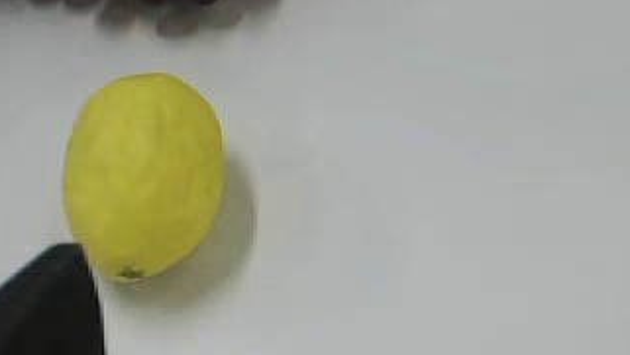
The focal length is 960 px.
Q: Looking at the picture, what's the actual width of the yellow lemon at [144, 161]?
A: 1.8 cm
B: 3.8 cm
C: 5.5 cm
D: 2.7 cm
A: C
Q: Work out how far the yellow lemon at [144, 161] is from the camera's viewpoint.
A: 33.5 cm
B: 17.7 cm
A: A
